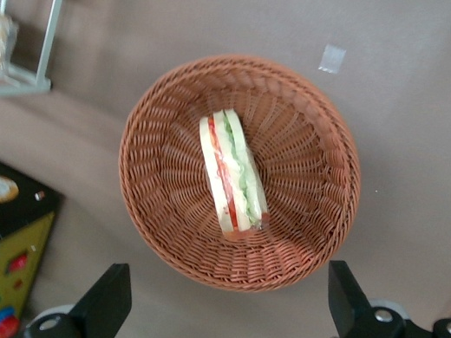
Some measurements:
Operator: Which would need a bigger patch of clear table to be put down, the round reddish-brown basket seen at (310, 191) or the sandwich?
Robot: The round reddish-brown basket
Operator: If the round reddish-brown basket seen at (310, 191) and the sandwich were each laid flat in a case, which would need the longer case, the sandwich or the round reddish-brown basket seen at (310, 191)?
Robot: The round reddish-brown basket
